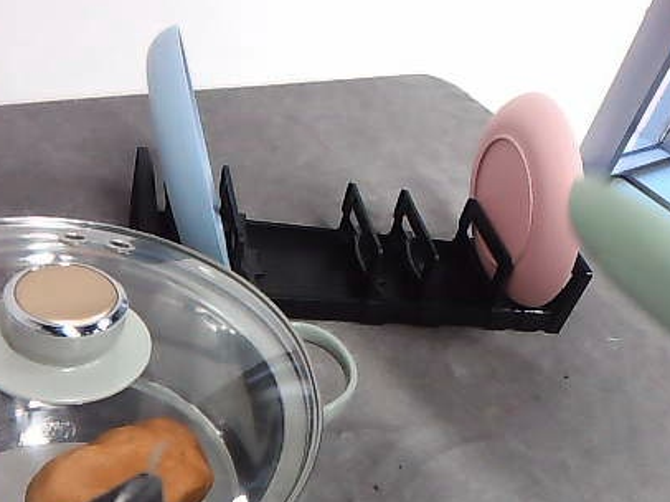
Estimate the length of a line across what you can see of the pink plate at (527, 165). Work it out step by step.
Physical size ≈ 19.1 cm
Opposite edges: (519, 302), (531, 93)
Size in pixels = √((531 - 519)² + (302 - 93)²) = 209 px
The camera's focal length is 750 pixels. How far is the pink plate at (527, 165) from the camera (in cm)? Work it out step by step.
Depth = focal length × physical size / size in pixels = 750 × 19.1 / 209 = 68.5 cm
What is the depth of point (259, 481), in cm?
38.9
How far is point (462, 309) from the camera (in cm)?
71.2
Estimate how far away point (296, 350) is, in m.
0.425
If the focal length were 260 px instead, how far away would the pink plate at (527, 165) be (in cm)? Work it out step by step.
Depth = focal length × physical size / size in pixels = 260 × 19.1 / 209 = 23.8 cm
